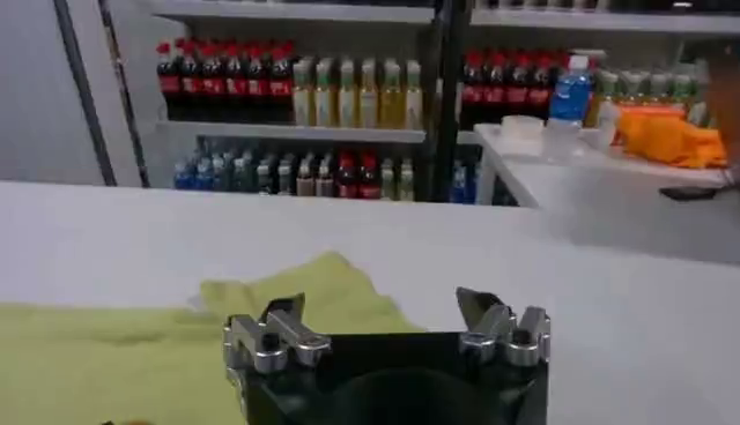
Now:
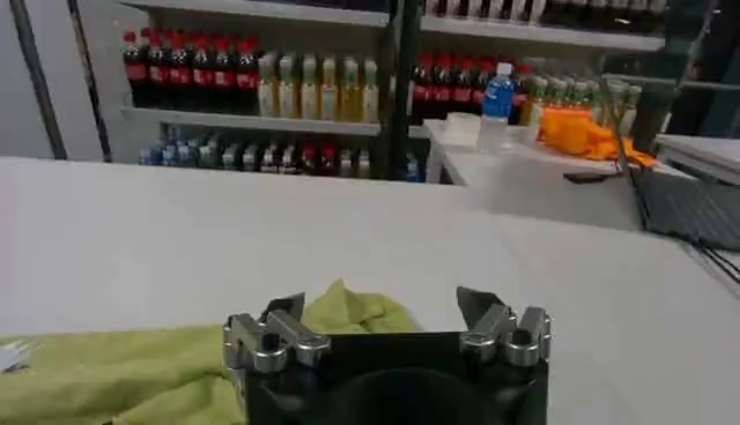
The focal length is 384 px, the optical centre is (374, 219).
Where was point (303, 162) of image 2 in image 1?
[341, 173]
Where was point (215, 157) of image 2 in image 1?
[250, 170]
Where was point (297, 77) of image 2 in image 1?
[334, 83]
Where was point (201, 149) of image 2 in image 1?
[236, 162]
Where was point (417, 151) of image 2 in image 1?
[466, 159]
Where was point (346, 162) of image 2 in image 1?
[387, 172]
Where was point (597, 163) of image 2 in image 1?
[697, 172]
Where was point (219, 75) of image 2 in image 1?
[252, 84]
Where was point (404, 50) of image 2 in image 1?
[451, 48]
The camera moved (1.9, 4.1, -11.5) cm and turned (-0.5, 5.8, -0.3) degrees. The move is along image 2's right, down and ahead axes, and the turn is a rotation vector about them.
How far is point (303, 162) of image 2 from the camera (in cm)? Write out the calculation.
Match in image 1: (341, 173)
Lens distortion: small
With the camera's turn undone = (341, 173) rotated by (0.5, -5.8, 0.3) degrees = (302, 169)
Shift in y = 169 - 162 = 7 px, too small to triangulate
Estimated depth ≈ 141.4 cm
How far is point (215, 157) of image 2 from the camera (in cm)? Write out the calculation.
Match in image 1: (250, 170)
Lens distortion: small
With the camera's turn undone = (250, 170) rotated by (0.5, -5.8, 0.3) degrees = (206, 164)
Shift in x = 206 - 215 = -9 px, too small to triangulate
Estimated depth ≈ 140.6 cm
